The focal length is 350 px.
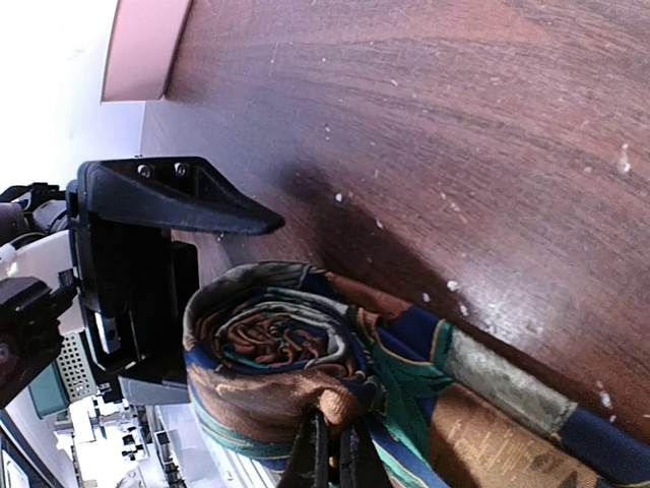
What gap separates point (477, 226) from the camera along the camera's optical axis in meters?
0.08

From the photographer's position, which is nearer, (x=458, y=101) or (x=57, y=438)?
(x=458, y=101)

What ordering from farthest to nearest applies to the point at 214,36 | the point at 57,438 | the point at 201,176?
the point at 57,438 → the point at 214,36 → the point at 201,176

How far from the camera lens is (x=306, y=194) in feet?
0.47

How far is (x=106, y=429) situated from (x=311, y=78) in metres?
3.72

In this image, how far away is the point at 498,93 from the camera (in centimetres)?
7.4

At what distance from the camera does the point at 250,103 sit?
0.18 meters

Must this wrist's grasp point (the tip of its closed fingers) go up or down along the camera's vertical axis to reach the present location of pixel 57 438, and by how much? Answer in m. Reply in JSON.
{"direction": "down", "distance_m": 1.932}

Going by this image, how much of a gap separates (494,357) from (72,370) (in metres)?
0.93

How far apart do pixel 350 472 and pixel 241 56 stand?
217 mm

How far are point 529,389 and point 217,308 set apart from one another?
9.5 cm

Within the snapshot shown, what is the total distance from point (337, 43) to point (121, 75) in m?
0.33

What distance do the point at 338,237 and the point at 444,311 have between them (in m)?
0.05

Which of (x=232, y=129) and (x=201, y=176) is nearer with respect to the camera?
(x=201, y=176)

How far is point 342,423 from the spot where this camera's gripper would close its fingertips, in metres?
0.02

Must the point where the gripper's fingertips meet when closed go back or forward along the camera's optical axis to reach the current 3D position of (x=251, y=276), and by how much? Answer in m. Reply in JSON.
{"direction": "forward", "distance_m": 0.024}

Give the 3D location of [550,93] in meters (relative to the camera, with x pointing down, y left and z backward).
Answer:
(-0.034, -0.051, -0.063)

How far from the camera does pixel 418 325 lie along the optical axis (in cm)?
9.4

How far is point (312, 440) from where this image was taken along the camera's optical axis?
74 millimetres

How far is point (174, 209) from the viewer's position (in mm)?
114

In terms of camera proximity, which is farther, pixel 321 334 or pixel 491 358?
pixel 321 334

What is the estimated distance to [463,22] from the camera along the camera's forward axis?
7.8cm

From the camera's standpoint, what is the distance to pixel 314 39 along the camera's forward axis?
131 mm

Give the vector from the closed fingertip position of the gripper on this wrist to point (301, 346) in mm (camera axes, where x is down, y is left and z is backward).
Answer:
(-25, 10, -4)

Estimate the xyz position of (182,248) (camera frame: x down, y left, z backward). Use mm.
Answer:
(4, 80, -175)

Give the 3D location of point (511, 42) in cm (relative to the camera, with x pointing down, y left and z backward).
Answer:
(-5.0, -4.6, -6.8)

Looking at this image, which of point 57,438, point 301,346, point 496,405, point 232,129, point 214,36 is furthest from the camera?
point 57,438
